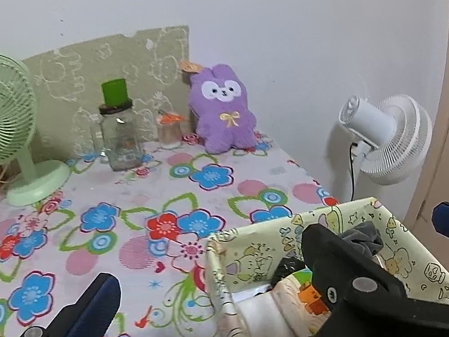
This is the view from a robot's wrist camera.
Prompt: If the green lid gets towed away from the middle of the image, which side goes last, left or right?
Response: right

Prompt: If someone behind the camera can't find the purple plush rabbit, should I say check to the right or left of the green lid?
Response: right

